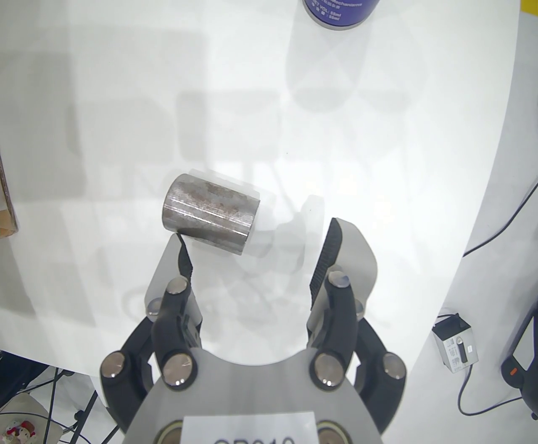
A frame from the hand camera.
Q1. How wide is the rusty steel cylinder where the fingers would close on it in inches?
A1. about 1.4 inches

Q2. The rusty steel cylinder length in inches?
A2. about 2.0 inches

